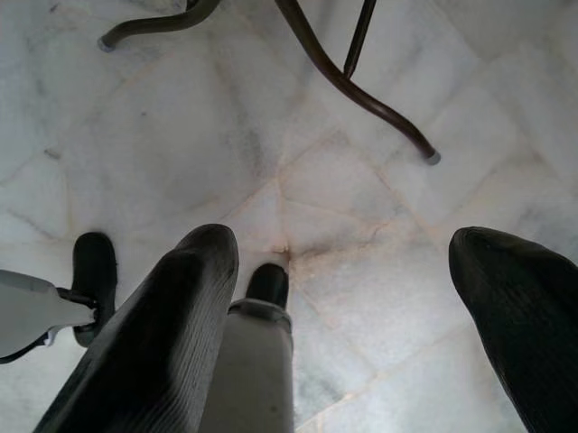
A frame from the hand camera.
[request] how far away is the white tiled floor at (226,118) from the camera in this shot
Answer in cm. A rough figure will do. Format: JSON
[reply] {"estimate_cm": 66}
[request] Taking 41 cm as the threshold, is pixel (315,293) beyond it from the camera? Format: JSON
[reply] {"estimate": true}
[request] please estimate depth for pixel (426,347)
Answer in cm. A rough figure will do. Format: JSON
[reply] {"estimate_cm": 64}
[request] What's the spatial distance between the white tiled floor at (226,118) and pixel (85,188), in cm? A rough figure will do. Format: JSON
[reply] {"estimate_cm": 28}
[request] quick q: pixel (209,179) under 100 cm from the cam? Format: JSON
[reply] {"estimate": true}
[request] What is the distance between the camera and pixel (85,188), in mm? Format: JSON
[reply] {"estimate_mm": 649}
